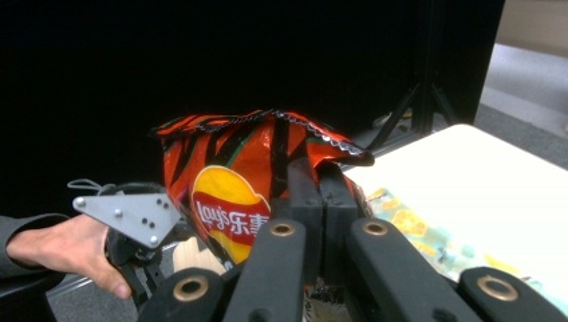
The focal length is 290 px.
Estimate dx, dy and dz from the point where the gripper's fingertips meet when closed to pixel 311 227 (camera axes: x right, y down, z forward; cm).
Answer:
(-0.1, 1.1, -3.6)

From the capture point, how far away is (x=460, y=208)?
0.41 meters

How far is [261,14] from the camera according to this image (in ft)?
3.08

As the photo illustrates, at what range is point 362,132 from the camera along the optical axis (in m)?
1.37

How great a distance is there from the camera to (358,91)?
1248 millimetres

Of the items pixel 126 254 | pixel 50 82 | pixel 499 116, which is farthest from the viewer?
pixel 499 116

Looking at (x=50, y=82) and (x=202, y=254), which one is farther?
(x=50, y=82)

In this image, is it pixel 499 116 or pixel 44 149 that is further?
pixel 499 116

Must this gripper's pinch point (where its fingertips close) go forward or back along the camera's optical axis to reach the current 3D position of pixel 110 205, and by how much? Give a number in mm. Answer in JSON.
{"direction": "forward", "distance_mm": 122}

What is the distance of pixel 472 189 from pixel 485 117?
1356 millimetres

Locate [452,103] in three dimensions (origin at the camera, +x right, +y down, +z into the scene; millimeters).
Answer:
(760, -256, 1307)

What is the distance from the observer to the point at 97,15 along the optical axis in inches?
30.32

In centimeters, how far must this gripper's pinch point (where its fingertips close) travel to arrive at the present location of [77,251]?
27.0

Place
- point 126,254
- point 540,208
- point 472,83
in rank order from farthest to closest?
point 472,83
point 540,208
point 126,254

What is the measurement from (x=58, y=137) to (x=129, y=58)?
0.33 m

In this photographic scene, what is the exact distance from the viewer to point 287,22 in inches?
38.71

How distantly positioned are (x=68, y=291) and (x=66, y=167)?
1.890 feet

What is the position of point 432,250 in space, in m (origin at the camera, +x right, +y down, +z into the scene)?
(0.185, 0.112, 0.361)

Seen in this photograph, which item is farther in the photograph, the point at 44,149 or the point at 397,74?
the point at 397,74

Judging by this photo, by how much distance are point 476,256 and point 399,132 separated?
1.26 m

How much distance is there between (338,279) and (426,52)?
139.9 centimetres

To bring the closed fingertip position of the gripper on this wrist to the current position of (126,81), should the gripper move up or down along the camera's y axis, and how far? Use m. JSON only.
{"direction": "up", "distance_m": 0.247}

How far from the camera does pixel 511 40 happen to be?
141.7cm

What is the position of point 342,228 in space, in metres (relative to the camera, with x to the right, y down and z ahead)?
(0.016, 0.018, 0.078)

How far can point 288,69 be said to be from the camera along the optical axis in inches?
42.12

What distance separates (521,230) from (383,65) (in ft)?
3.29

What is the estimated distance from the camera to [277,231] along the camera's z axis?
0.07 meters
